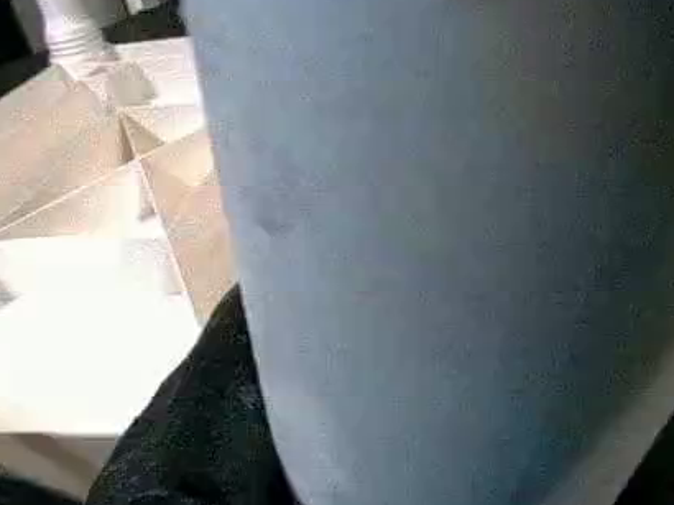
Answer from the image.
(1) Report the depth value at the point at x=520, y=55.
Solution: 3.8 cm
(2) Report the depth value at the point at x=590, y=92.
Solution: 3.8 cm
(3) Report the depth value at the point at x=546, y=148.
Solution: 4.1 cm
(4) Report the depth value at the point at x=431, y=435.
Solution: 6.0 cm
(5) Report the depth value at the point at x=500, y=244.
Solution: 4.5 cm
